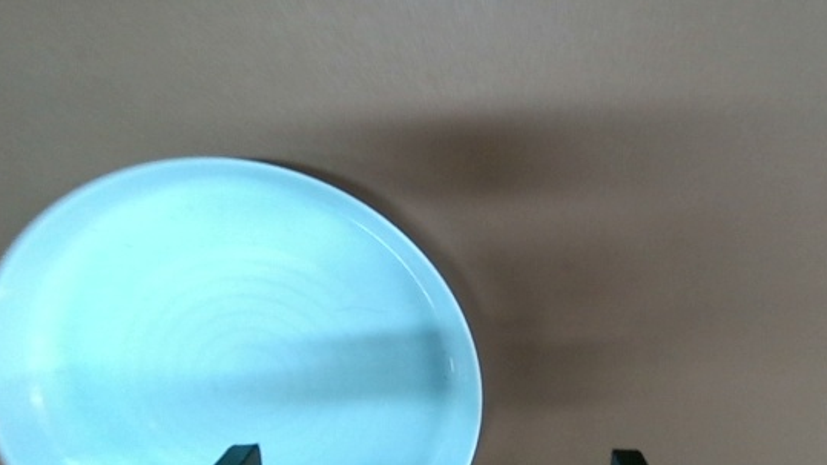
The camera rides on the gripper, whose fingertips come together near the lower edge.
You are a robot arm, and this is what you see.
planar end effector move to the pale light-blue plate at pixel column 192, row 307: Left 0.101 m, up 0.029 m.
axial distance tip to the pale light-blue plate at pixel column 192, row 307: 0.070 m.
